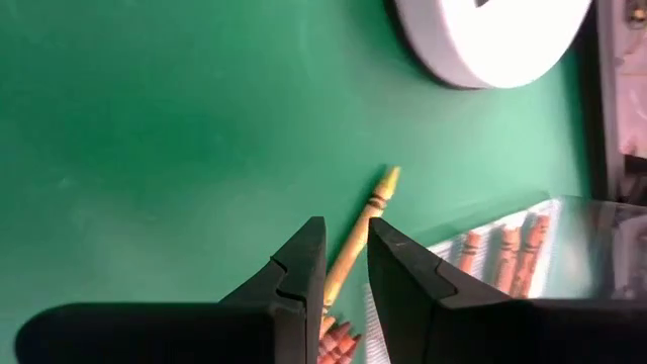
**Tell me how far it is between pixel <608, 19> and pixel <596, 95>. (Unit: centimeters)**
Estimated: 5.4 cm.

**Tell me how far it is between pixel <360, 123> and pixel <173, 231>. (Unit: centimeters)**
Estimated: 9.4 cm.

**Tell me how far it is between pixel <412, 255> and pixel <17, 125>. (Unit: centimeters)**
Estimated: 11.9 cm.

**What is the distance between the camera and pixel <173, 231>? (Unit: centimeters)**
Estimated at 12.6 cm.

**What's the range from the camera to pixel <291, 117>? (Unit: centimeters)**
Roughly 13.9 cm.

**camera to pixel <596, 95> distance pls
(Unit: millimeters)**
Roughly 242 mm from the viewpoint.

